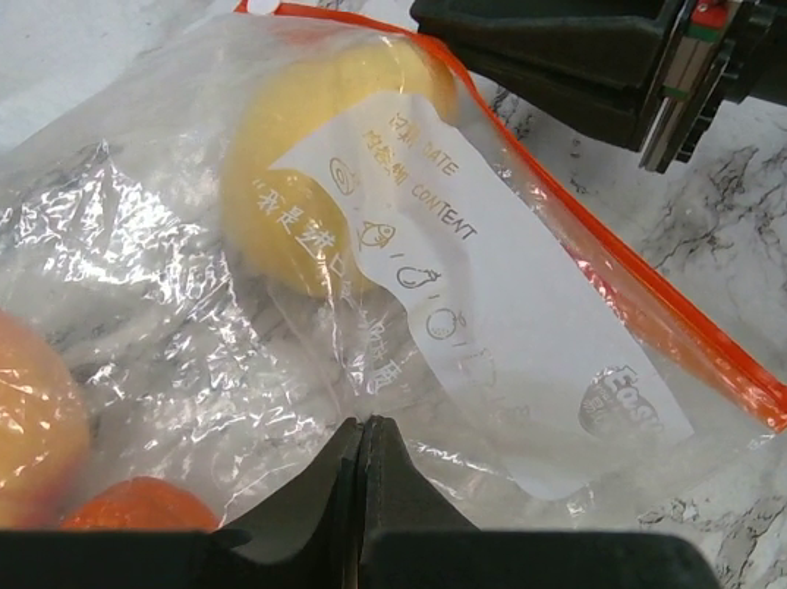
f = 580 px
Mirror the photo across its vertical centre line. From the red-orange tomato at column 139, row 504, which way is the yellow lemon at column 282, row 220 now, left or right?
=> left
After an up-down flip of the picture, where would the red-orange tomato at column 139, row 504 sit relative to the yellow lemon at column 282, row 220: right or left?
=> left
